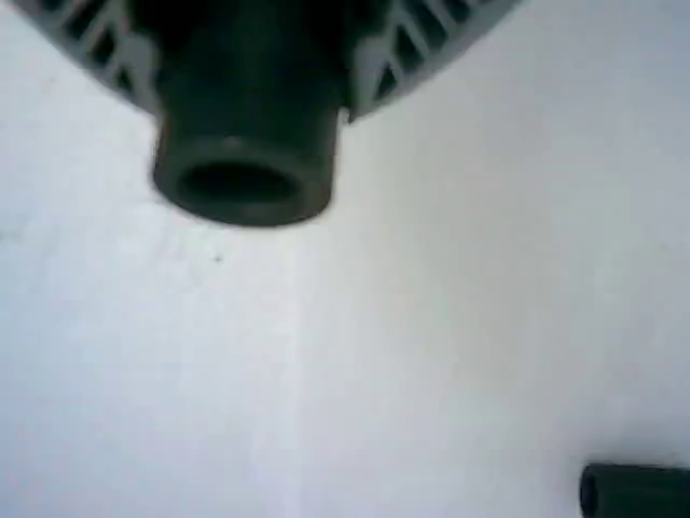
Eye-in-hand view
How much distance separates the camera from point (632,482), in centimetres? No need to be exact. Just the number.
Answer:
23
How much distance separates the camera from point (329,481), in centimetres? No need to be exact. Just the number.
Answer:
25
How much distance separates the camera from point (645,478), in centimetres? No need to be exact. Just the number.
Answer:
23
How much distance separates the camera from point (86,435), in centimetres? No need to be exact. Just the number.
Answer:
26
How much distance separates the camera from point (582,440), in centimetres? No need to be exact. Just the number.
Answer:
25
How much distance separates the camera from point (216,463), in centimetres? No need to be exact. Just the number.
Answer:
25
